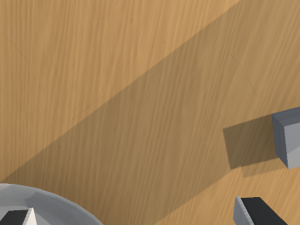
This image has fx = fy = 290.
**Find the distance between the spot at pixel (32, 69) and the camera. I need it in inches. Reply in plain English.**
The spot at pixel (32, 69) appears at a camera distance of 7.7 in.

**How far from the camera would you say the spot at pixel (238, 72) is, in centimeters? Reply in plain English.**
The spot at pixel (238, 72) lies at roughly 20.7 cm from the camera.

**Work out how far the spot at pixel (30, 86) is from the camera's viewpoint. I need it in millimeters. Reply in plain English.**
From where the picture was taken, the spot at pixel (30, 86) is about 201 mm away.

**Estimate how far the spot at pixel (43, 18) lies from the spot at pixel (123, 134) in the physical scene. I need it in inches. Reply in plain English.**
The vector from the spot at pixel (123, 134) to the spot at pixel (43, 18) has a length of 3.9 in.

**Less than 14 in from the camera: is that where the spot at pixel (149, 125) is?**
Yes

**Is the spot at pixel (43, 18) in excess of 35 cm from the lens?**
No

